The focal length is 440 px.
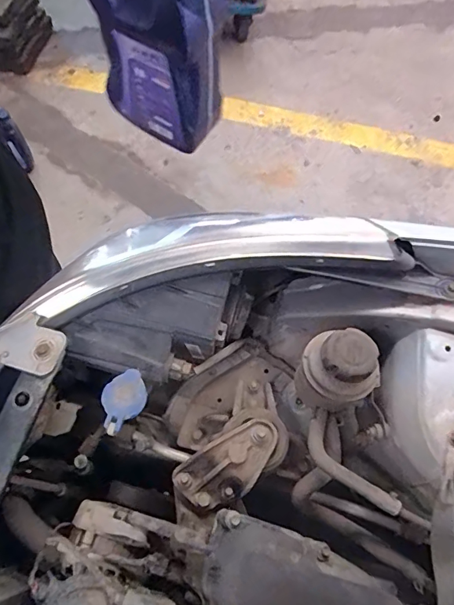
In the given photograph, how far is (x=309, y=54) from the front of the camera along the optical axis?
1945 mm

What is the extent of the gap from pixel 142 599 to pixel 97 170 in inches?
59.90

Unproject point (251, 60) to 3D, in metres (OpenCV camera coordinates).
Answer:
(0.094, -0.992, 1.907)

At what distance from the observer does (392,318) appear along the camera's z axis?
21.62 inches

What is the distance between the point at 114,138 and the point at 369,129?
3.306ft

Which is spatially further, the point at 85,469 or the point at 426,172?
the point at 426,172

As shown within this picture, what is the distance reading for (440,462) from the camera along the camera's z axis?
0.47m

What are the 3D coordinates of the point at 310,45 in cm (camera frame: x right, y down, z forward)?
(34.6, -108.4, 198.6)

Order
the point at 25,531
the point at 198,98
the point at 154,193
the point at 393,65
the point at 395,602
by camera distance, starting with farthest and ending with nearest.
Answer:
the point at 393,65
the point at 154,193
the point at 198,98
the point at 25,531
the point at 395,602

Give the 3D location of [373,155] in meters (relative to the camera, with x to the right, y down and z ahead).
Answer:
(0.571, -0.572, 1.827)

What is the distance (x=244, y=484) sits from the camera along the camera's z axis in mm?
530

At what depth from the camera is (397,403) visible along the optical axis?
1.703 ft

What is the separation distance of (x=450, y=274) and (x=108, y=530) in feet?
1.68

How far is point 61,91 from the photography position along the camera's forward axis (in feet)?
5.95

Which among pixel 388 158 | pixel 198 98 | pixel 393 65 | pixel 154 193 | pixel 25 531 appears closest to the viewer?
pixel 25 531

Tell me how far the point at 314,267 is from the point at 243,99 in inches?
58.86

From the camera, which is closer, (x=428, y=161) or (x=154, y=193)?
(x=154, y=193)

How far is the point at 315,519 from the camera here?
586mm

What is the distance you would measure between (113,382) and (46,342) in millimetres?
100

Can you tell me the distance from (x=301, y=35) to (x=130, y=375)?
1.96m

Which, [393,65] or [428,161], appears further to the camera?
[393,65]

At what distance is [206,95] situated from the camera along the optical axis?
71.2 centimetres

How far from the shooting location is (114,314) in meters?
0.56
